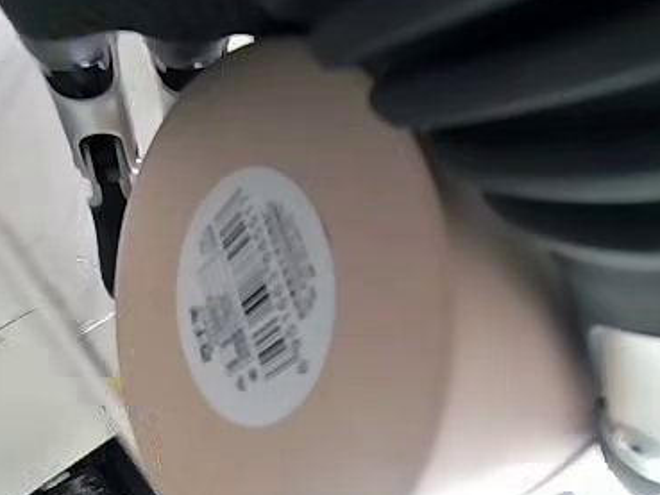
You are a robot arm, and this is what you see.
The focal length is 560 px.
So is the surface at x=603, y=358 further from the camera than 5.7 cm, would you say? Answer: yes
So is the surface at x=514, y=472 further from the camera than 20 cm, would you say? Answer: no
So is the surface at x=489, y=292 further from the camera than 10 cm, would you say? Answer: no
So is the surface at x=93, y=161 further from the camera than 30 cm, would you say? Answer: no
So is the surface at x=473, y=9 further from the camera than 10 cm, would you say? Answer: no
So is the surface at x=473, y=470 further from the camera than 10 cm, would you say? Answer: no
From this vantage point, how far off is the surface at x=317, y=283? Answer: ~7.9 cm
